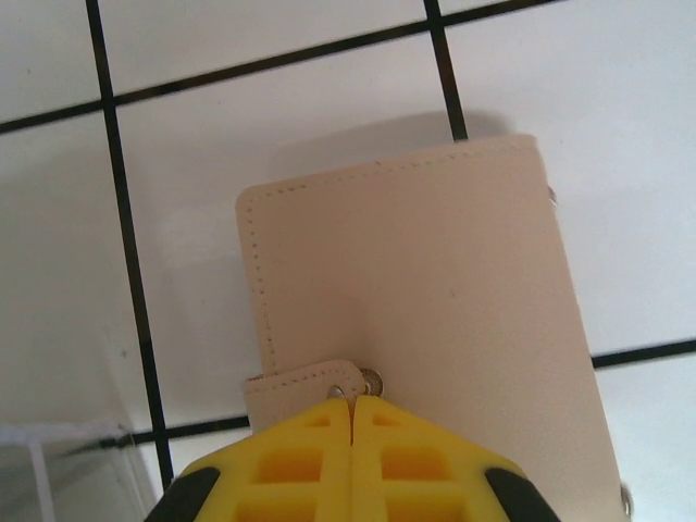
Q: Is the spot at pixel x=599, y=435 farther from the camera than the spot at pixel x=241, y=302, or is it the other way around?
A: The spot at pixel x=241, y=302
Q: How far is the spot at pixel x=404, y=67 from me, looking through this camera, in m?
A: Approx. 0.120 m
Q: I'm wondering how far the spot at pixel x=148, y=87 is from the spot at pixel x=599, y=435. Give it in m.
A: Approx. 0.153 m
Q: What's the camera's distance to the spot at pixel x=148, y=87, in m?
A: Approx. 0.127 m
